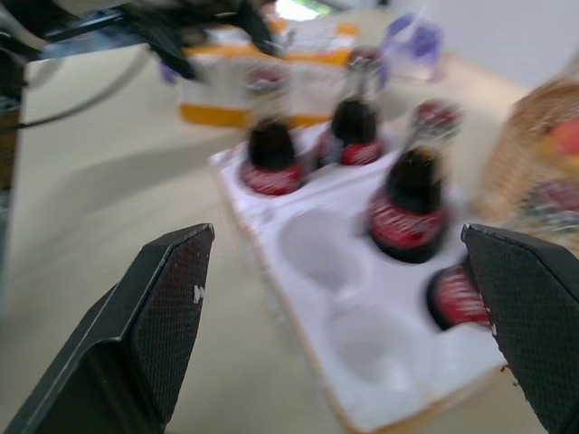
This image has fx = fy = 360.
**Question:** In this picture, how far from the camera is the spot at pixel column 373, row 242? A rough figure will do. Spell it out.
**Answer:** twenty-nine centimetres

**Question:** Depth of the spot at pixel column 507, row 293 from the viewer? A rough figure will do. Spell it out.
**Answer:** eight centimetres

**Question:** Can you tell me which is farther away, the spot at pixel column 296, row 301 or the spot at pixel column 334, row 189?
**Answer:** the spot at pixel column 334, row 189

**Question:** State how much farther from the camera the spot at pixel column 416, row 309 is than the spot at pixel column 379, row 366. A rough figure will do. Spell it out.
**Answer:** four centimetres

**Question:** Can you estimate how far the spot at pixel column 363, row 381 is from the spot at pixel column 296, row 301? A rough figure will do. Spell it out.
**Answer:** six centimetres

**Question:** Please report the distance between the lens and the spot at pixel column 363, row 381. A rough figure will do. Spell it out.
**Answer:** twenty centimetres

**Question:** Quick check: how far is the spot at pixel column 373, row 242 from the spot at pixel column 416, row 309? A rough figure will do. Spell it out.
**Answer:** six centimetres

